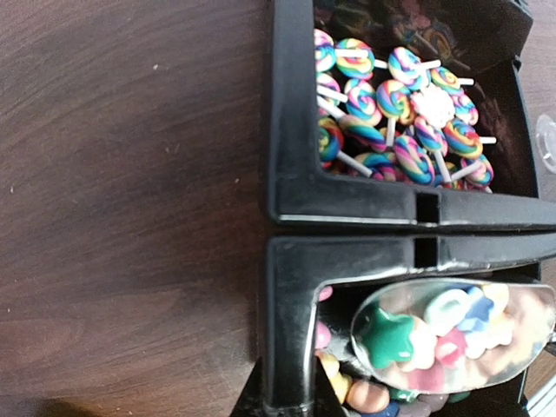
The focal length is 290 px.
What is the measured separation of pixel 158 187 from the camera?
157mm

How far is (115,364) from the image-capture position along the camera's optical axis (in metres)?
0.15

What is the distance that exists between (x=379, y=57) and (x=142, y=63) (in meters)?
0.15

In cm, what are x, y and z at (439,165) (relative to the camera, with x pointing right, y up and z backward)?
(8.5, 2.9, -14.5)

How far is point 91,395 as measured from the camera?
0.15m

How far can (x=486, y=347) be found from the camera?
10.5cm

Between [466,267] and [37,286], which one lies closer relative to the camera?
[466,267]

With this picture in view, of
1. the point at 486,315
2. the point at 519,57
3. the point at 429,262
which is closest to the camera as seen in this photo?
the point at 429,262

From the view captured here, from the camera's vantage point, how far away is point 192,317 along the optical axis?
0.528 ft

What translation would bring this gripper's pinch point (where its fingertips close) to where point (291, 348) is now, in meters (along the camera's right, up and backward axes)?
(0.000, 0.022, 0.029)

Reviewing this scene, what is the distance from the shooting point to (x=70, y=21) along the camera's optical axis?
0.465ft

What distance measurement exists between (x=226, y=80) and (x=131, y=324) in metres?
0.16

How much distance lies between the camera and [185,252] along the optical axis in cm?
16.0

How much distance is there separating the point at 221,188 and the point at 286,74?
100 millimetres

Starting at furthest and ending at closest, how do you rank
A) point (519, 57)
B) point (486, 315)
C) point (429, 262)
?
point (519, 57) > point (486, 315) > point (429, 262)

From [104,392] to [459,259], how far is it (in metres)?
0.22

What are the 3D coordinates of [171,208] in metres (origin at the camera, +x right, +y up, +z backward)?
(-0.065, 0.005, -0.158)

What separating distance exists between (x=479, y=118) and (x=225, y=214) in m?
0.18

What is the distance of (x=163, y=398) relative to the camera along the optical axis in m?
0.16

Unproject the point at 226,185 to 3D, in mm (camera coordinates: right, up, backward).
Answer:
(-33, 18, -163)

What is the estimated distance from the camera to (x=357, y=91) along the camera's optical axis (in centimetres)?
14.7

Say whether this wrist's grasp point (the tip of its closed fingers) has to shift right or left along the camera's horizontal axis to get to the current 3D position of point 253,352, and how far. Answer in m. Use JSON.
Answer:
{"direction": "left", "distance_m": 0.021}

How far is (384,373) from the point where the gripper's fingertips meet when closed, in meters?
0.05

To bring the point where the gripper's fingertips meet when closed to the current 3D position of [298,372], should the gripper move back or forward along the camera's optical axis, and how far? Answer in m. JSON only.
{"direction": "back", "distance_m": 0.028}

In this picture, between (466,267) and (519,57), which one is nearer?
(466,267)

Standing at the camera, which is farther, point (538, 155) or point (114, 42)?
point (114, 42)

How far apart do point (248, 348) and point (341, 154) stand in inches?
4.94
